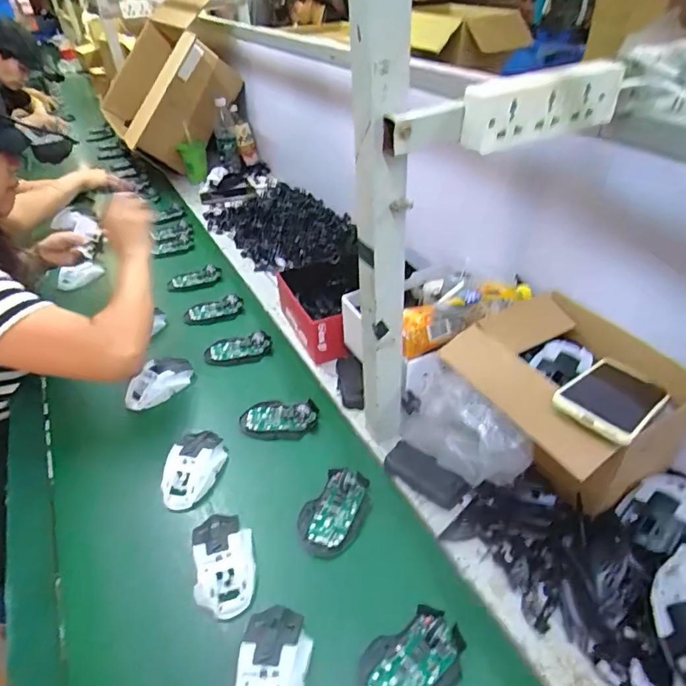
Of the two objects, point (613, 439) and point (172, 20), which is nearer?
point (613, 439)

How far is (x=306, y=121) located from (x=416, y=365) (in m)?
0.89

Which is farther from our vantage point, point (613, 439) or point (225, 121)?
point (225, 121)

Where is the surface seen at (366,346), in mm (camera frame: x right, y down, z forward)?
(28, 4, 586)

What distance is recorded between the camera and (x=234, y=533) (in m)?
0.56

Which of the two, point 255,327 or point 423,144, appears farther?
point 255,327

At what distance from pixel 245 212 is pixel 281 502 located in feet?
2.65

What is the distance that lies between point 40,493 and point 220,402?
269 mm

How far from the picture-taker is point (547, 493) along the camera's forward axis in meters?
0.57

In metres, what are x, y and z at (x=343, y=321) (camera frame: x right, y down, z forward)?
(0.001, -0.033, 0.759)

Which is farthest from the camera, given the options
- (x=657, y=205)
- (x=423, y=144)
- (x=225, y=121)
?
(x=225, y=121)

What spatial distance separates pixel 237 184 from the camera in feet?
4.71

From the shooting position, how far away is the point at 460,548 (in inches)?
21.95

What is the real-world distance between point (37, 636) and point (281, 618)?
26.0 cm

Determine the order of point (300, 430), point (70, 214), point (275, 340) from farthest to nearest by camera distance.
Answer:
point (70, 214) > point (275, 340) > point (300, 430)

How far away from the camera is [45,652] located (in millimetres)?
502

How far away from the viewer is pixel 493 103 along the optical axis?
0.40 m

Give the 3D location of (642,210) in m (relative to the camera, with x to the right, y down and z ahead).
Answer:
(0.353, -0.157, 0.574)

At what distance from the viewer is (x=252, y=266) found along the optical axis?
1.10m

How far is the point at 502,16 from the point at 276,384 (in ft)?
6.10

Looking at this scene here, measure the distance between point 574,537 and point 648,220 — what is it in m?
0.38

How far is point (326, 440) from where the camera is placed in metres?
0.71

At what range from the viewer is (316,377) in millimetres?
801
